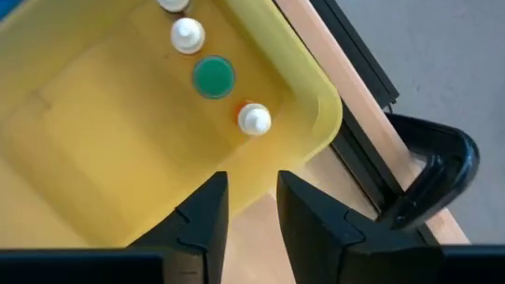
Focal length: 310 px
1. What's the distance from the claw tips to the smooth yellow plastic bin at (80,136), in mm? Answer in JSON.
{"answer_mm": 139}
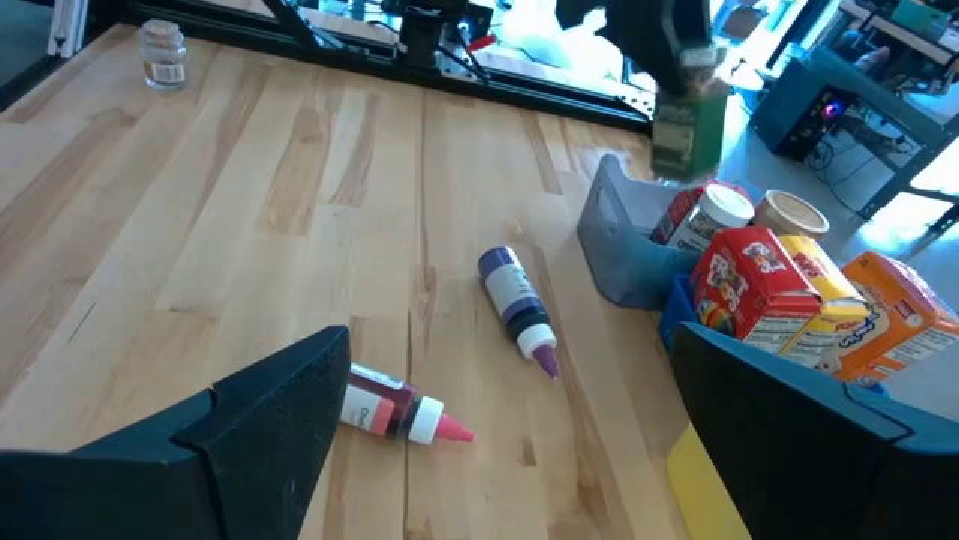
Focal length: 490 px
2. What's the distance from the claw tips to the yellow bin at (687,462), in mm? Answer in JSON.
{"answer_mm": 275}
